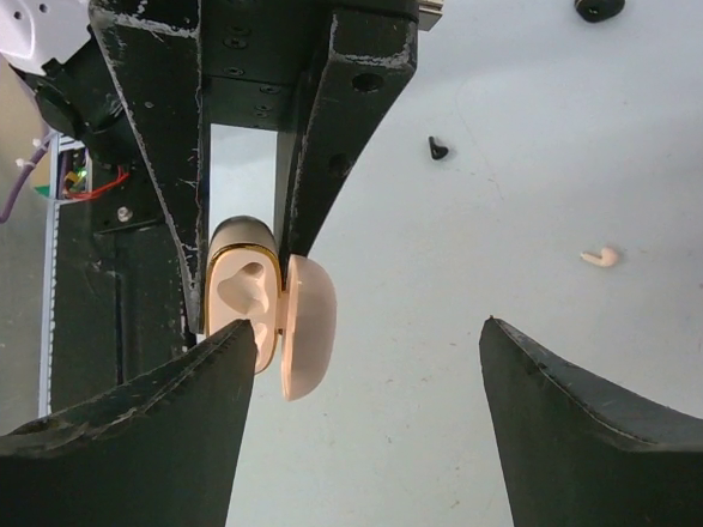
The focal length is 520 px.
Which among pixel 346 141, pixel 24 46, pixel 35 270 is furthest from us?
pixel 35 270

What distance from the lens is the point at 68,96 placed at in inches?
16.90

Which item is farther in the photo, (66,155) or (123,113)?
(66,155)

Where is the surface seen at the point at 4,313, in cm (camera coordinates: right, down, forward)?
(-32.1, 4.6, 48.3)

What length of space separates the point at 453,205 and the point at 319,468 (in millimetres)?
271

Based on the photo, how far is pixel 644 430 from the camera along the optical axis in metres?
0.068

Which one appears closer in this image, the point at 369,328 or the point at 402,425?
the point at 402,425

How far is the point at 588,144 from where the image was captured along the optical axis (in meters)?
0.524

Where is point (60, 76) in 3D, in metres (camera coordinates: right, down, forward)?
(-0.232, -0.149, 0.418)

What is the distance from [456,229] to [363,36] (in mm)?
389

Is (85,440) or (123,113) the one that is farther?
(123,113)

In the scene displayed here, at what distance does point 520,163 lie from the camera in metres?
0.520

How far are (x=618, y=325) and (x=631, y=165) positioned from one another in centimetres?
17.5

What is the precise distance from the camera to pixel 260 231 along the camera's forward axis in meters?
0.164

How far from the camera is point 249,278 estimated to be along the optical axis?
15.6cm

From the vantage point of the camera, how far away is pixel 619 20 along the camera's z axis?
596mm

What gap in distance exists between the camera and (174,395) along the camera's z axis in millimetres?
89

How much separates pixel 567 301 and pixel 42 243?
19.77 inches

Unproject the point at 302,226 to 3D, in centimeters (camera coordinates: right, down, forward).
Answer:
(-1.5, -1.2, 16.5)

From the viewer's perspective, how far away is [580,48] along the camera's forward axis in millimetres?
582

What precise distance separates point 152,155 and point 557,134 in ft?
1.595

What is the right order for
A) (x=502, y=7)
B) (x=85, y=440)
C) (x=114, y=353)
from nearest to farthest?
(x=85, y=440)
(x=114, y=353)
(x=502, y=7)

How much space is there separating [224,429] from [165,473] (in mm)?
33
